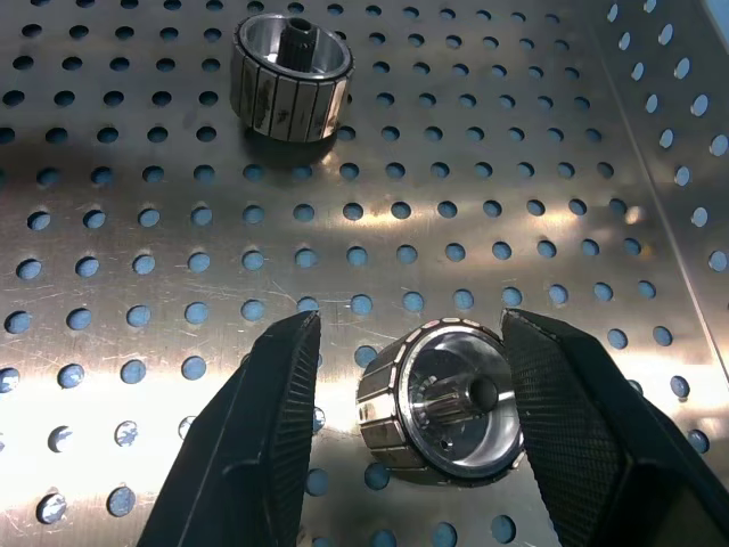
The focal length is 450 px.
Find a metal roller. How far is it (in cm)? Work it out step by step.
Pixel: (443, 398)
Edge pixels: (421, 327), (450, 479)
Apparent size = √((450 - 421)² + (479 - 327)²) = 155 px
Real size ≈ 3.7 cm
Distance = focal length · real size / apparent size = 450 · 3.7 / 155 = 10.7 cm
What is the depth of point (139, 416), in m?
0.125
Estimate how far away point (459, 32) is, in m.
0.211
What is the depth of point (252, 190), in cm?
16.1
